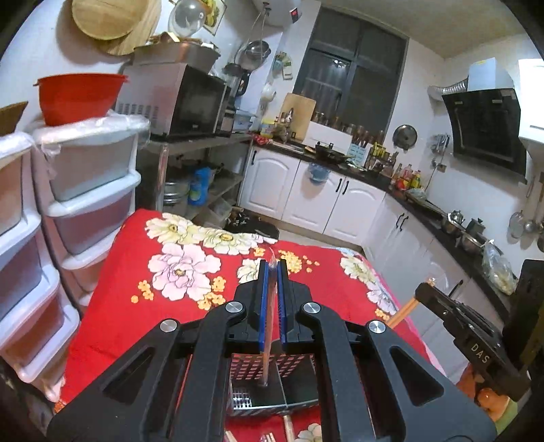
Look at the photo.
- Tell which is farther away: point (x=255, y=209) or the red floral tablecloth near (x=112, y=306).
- point (x=255, y=209)
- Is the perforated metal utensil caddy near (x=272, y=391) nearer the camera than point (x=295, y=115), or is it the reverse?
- the perforated metal utensil caddy near (x=272, y=391)
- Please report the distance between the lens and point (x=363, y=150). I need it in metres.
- around 2.05 metres
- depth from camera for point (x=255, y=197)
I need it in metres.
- around 1.88 metres
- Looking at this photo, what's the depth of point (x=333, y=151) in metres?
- around 1.78 metres
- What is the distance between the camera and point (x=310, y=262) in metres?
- around 0.59 metres
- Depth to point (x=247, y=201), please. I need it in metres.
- around 1.92 metres
